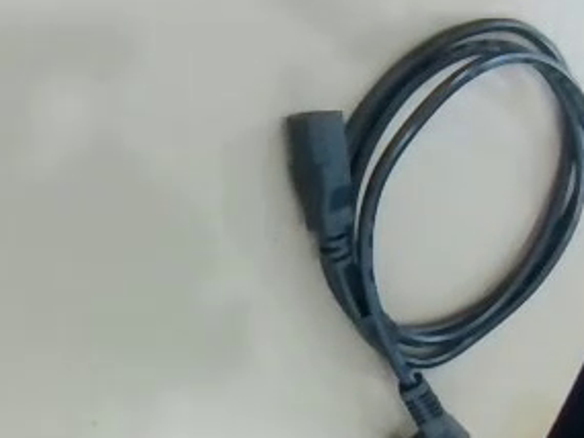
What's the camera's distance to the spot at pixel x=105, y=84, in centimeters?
It's roughly 25 centimeters from the lens.

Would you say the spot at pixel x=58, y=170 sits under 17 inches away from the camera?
yes

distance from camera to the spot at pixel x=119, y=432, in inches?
I'd say 11 inches.

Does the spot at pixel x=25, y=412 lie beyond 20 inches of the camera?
no

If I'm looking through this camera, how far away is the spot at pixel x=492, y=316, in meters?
The depth is 0.35 meters.

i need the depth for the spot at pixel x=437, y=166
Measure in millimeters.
Around 327 millimeters.

